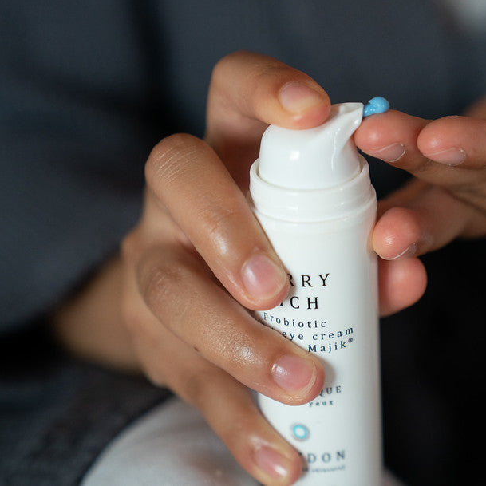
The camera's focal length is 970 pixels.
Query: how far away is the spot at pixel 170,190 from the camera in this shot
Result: About 26.4 cm.
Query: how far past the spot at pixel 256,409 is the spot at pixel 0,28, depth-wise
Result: About 8.2 cm.
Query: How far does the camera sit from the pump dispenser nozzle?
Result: About 24.1 cm.
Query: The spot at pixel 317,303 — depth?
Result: About 25.3 cm.
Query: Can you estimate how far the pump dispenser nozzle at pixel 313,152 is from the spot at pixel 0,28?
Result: About 18.1 cm.
